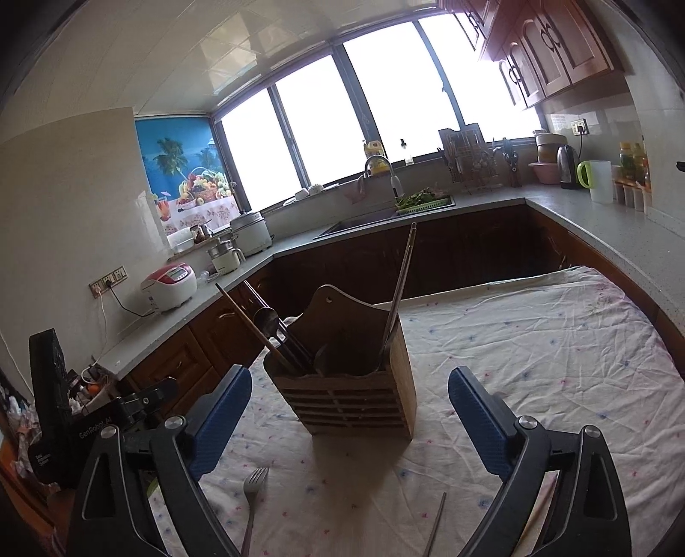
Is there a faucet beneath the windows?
Yes, there is.
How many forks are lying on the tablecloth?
There is one fork lying on the tablecloth.
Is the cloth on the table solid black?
No, the cloth is whitish with a small scattered pattern.
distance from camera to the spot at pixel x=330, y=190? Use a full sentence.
From the viewpoint of this photo, the spot at pixel x=330, y=190 is 180.7 cm away.
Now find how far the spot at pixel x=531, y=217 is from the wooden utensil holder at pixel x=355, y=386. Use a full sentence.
The actual distance between the wooden utensil holder at pixel x=355, y=386 and the spot at pixel x=531, y=217 is close to 112.4 cm.
